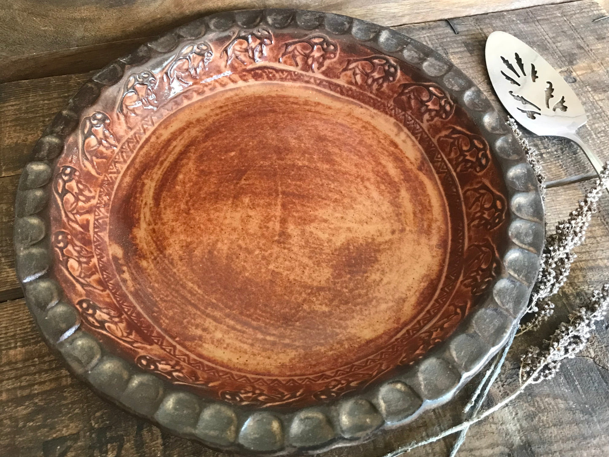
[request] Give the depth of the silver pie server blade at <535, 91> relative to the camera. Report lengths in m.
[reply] 0.509 m
